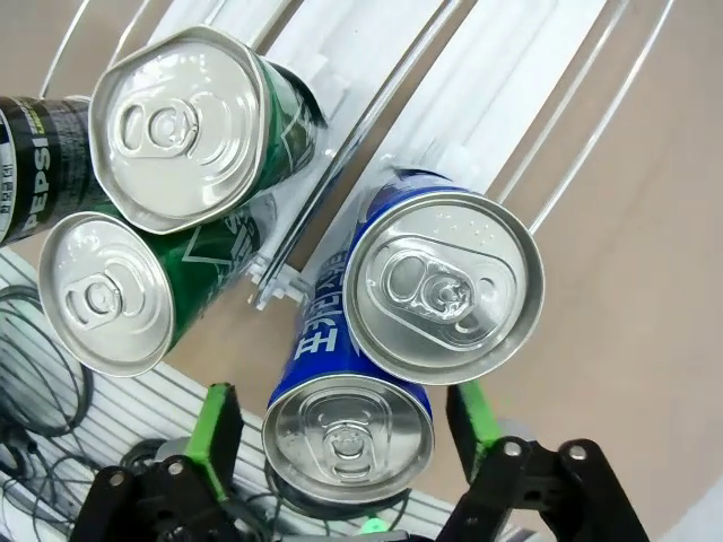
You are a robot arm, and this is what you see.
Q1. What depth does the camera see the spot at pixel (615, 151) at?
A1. 21.8 cm.

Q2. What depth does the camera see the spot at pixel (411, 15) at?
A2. 19.1 cm.

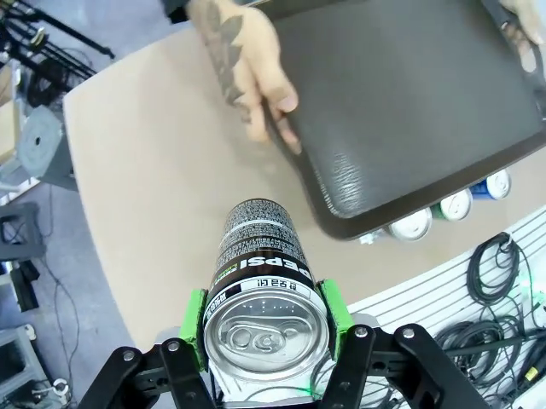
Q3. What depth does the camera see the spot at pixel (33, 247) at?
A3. 142.1 cm.

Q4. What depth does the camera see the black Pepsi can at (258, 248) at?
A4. 15.5 cm.

